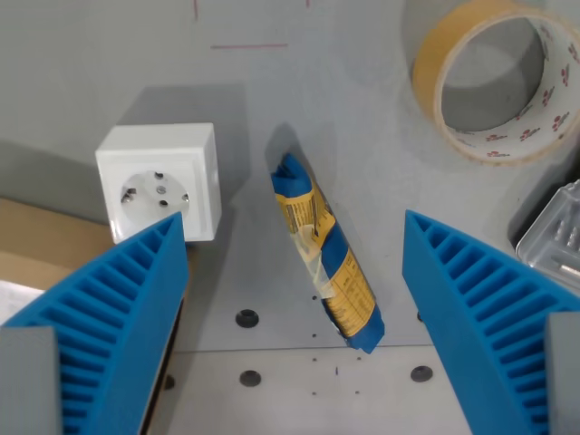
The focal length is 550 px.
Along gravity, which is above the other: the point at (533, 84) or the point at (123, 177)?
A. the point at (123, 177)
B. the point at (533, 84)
A

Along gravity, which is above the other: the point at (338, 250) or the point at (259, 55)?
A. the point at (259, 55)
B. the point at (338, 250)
B

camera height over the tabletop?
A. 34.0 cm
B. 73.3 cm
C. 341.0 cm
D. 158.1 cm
A

